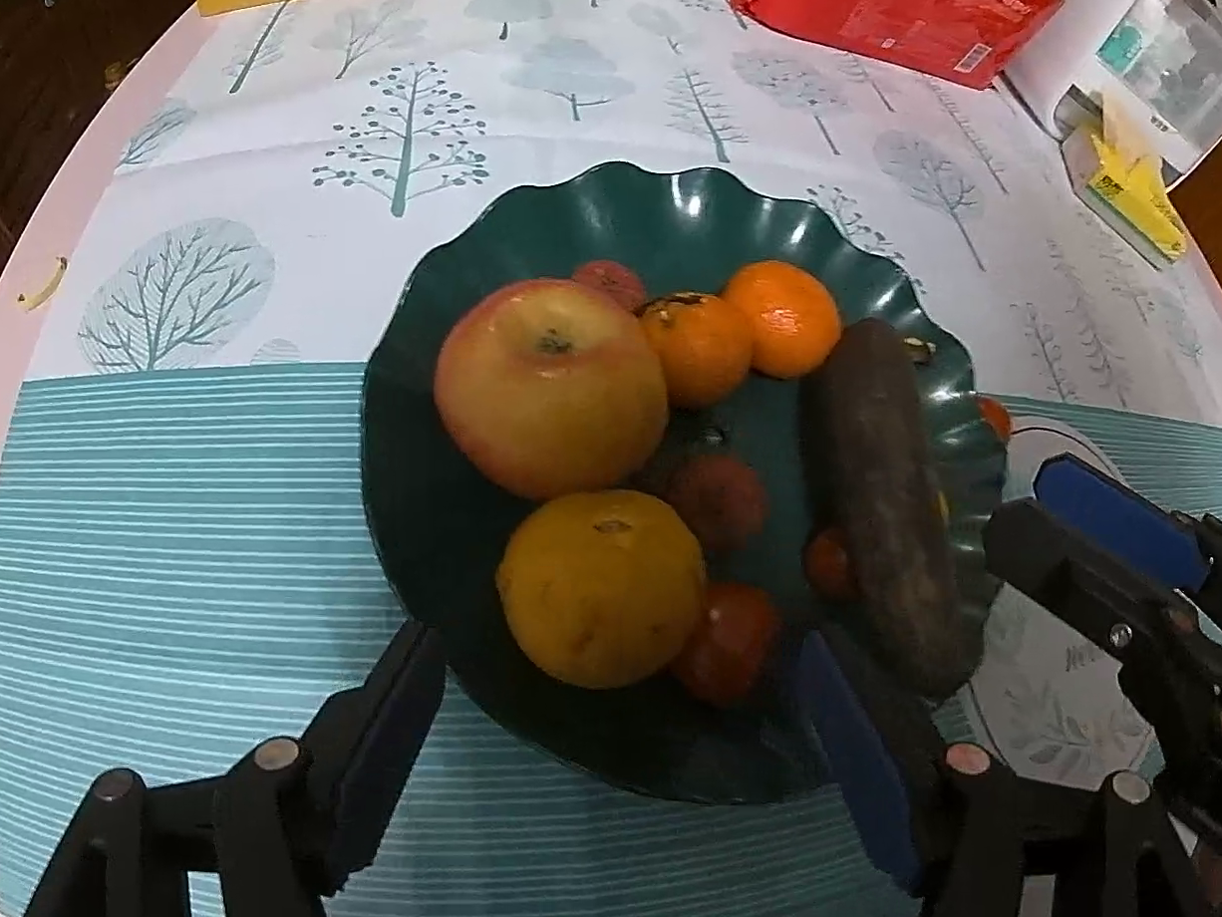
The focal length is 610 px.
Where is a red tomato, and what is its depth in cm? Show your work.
Pixel: (721, 662)
Edge pixels: (701, 698), (754, 587)
Span in the image = √((754 - 701)² + (698 - 587)²) = 123 px
Actual span ≈ 3.6 cm
Depth = focal length × actual span / span in the image = 610 × 3.6 / 123 = 17.9 cm
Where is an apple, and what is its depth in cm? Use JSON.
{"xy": [549, 392], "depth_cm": 14.7}
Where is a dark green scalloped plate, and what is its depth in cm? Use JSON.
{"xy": [439, 522], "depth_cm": 17.5}
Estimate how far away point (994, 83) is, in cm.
46.1
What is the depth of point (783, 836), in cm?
17.6
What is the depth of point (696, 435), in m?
0.216
